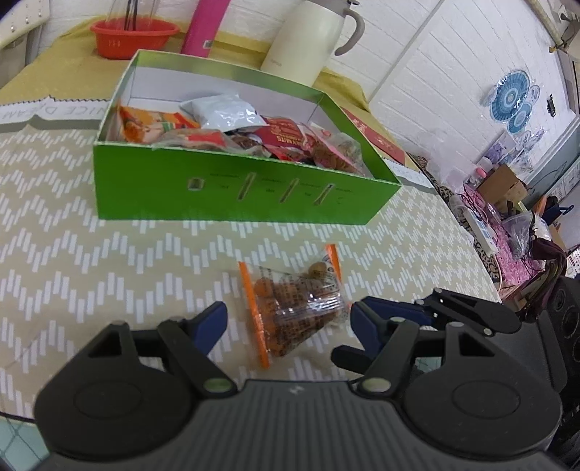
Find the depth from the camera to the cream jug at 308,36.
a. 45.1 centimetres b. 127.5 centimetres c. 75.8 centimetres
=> a.
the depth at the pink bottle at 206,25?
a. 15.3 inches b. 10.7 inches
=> a.
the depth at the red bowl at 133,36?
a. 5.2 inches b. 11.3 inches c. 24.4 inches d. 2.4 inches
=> b.
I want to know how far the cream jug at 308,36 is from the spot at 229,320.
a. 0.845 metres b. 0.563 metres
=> b.
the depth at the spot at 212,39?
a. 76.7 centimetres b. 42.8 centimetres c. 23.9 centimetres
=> b.
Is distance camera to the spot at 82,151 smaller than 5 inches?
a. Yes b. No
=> b.
